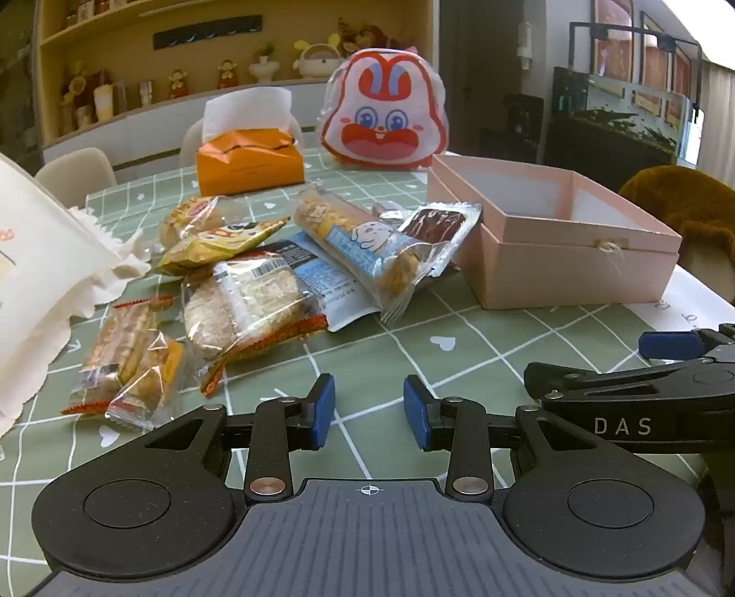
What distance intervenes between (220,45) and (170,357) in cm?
159.8

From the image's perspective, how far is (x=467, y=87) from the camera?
2.512 meters

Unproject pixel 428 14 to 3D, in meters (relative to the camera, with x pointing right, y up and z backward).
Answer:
(0.269, 1.270, -1.098)

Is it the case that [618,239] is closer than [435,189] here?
Yes

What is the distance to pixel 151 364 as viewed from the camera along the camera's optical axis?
15.6cm

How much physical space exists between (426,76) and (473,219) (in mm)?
396

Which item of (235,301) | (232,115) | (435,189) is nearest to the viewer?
(235,301)

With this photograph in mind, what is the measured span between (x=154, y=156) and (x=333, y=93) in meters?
0.970

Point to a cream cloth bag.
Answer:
[42,276]

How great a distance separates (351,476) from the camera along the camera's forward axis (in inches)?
5.24

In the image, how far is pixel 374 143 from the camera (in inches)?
20.20

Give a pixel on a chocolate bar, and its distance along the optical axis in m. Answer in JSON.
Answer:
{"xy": [437, 225], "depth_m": 0.237}

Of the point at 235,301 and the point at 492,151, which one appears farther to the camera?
the point at 492,151

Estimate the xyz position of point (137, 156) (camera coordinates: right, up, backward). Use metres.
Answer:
(-0.892, 0.565, -1.018)

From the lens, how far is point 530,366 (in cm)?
16.7

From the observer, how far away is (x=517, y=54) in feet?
5.942

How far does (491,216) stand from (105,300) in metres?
0.316

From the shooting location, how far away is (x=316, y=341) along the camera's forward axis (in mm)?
203

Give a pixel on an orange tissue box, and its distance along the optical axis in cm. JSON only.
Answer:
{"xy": [251, 161], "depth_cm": 43.5}

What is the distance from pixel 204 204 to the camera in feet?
1.010
